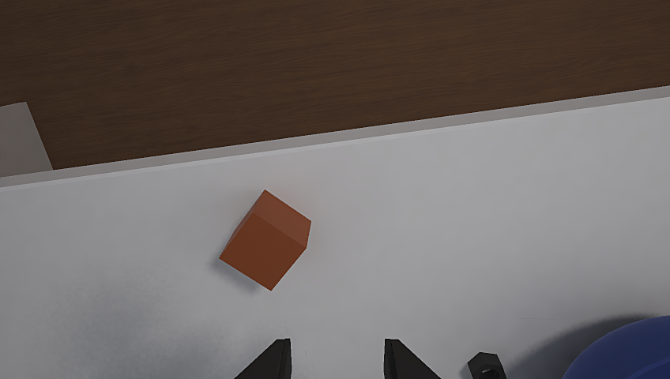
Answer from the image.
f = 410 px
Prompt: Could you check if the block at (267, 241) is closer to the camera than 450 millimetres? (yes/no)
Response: Yes

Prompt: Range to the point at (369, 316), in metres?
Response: The depth is 0.253 metres.

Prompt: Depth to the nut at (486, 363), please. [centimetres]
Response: It's roughly 25.2 centimetres from the lens.

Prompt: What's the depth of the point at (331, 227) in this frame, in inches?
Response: I'd say 9.2 inches.

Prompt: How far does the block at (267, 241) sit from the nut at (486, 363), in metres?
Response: ~0.157 metres

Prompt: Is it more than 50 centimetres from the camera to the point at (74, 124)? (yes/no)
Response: Yes

